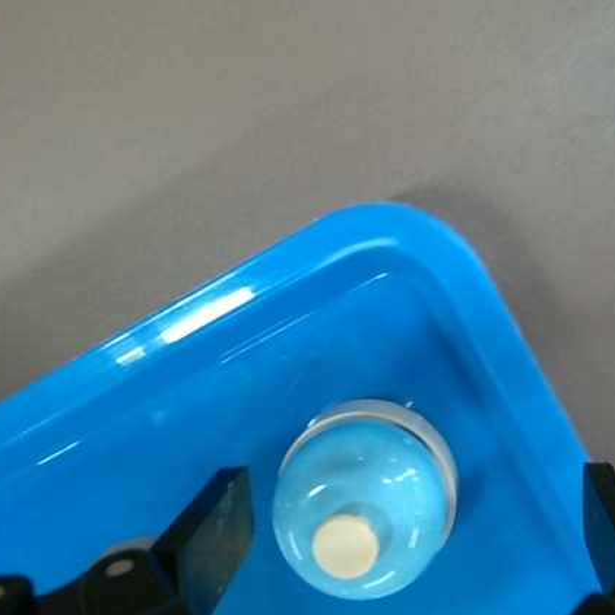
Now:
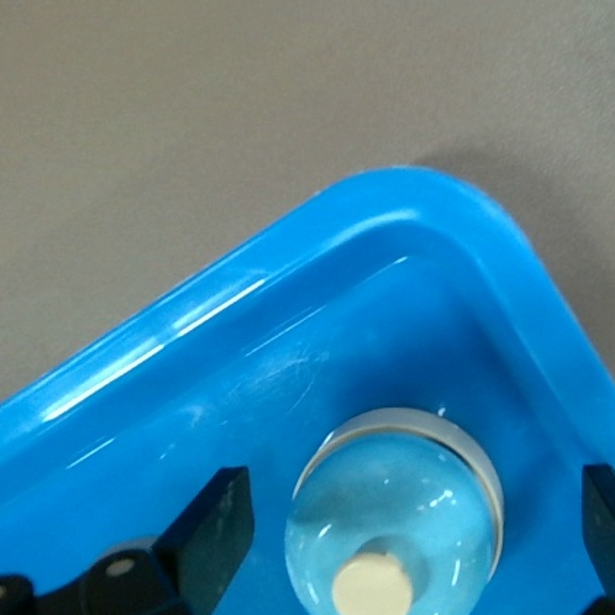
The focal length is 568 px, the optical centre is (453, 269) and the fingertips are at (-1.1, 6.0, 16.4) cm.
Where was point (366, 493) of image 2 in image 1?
[343, 467]
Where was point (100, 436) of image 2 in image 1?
[107, 419]
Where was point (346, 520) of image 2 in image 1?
[326, 489]
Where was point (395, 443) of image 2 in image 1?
[368, 428]
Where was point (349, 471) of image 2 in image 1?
[329, 449]
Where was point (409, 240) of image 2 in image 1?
[388, 261]
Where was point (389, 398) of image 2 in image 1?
[365, 390]
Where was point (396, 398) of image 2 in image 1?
[371, 391]
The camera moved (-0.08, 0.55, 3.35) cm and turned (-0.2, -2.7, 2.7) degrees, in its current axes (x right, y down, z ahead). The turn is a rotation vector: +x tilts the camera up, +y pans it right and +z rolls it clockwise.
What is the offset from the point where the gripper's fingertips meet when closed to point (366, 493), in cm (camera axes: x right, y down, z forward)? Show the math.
In image 1: (343, 467)
Lens distortion: small
With the camera's turn undone = (343, 467) rotated by (0.2, 2.7, -2.7) degrees = (380, 468)
Shift in y = 468 - 493 = -25 px
Pixels from centre = 468 - 269 = 199 px
Depth = (focal length × move down - pixels from centre × move ahead) / shift = (568 × 0.55 - 199 × 3.35) / (-25) = (312.4 - 666.65) / (-25) = -354.25 / (-25) = 14.2 cm
Right of the camera = (x - centre x) × depth / focal length = (366 - 453) × 14.2 / 568 = -2.2 cm
Down from the camera = (y - centre y) × depth / focal length = (493 - 269) × 14.2 / 568 = 5.6 cm
Offset = (right, down, depth) - fingertips = (-2.2, 5.6, 14.2) - (-1.1, 6.0, 16.4) = (-1.1, -0.4, -2.2) cm
Between the fingers? yes
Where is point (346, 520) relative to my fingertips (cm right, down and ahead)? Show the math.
In image 1: (326, 489)
Lens distortion: small
With the camera's turn undone = (326, 489) rotated by (0.2, 2.7, -2.7) degrees = (364, 490)
Shift in y = 490 - 520 = -30 px
Pixels from centre = 490 - 269 = 221 px
Depth = (focal length × move down - pixels from centre × move ahead) / shift = (568 × 0.55 - 221 × 3.35) / (-30) = (312.4 - 740.35) / (-30) = -427.95 / (-30) = 14.3 cm
Right of the camera = (x - centre x) × depth / focal length = (346 - 453) × 14.3 / 568 = -2.7 cm
Down from the camera = (y - centre y) × depth / focal length = (520 - 269) × 14.3 / 568 = 6.3 cm
Offset = (right, down, depth) - fingertips = (-2.7, 6.3, 14.3) - (-1.1, 6.0, 16.4) = (-1.6, 0.3, -2.1) cm
Between the fingers? yes
